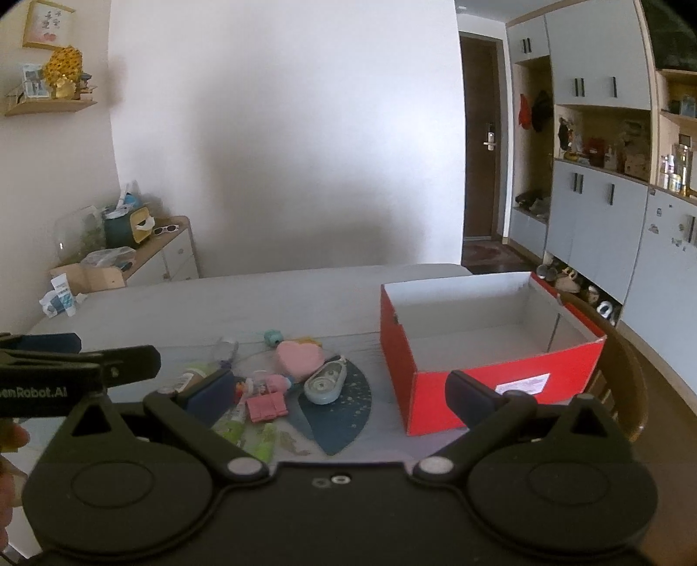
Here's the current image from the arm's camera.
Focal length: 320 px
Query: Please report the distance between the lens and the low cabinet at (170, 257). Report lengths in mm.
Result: ~1150 mm
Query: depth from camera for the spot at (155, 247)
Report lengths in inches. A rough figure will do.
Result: ~43 in
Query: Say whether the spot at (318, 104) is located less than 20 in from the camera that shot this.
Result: no
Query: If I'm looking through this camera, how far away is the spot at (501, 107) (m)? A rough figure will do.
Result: ~2.46 m
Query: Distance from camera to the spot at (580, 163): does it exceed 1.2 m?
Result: yes
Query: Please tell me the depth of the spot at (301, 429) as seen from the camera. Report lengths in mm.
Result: ~390 mm
